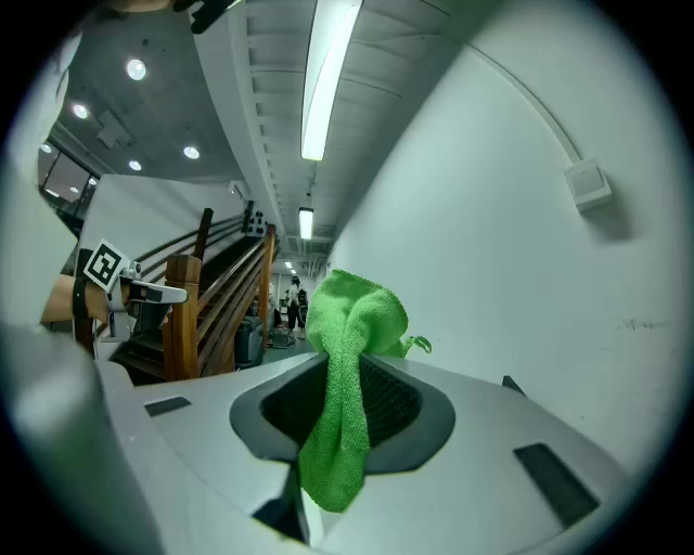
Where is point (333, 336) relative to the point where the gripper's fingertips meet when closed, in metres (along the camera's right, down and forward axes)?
(-0.003, -0.009, 0.003)

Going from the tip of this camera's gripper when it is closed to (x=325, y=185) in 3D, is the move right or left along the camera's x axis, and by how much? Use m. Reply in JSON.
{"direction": "left", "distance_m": 0.284}

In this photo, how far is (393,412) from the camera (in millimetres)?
66

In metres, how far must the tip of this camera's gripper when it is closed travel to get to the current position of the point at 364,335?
0.02

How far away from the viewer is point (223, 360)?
139.4cm

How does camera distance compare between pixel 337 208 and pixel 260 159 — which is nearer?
pixel 260 159

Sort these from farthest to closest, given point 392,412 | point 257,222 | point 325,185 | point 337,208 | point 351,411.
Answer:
point 257,222
point 337,208
point 325,185
point 351,411
point 392,412

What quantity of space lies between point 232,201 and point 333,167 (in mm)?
3386

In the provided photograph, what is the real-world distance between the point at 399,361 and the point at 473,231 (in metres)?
0.57

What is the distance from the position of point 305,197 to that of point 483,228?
2.41 metres

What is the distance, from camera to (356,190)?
1940 mm

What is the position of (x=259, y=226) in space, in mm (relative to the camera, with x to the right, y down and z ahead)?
(-2554, -1407, 4348)

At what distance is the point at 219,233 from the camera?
3.06 meters

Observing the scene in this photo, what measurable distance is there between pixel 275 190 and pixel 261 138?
0.90 metres

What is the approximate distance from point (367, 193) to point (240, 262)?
4.965 feet

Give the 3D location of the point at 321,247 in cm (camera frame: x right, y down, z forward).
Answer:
(-64.0, -65.9, 400.8)

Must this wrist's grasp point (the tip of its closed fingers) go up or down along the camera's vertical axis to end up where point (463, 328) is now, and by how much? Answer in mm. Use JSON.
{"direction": "down", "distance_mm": 133}

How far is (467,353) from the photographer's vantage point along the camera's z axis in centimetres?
43.4

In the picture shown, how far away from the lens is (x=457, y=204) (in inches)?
20.34

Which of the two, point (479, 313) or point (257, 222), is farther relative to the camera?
point (257, 222)

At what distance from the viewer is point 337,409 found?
9.0 cm

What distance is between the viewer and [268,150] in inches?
54.93

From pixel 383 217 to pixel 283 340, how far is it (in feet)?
9.81

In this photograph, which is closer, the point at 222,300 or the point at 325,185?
the point at 222,300

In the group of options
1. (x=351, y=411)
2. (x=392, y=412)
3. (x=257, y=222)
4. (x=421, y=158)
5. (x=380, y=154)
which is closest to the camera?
(x=392, y=412)

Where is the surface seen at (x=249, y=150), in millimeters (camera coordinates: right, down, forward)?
(-907, -1159, 1176)

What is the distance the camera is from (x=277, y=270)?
4502mm
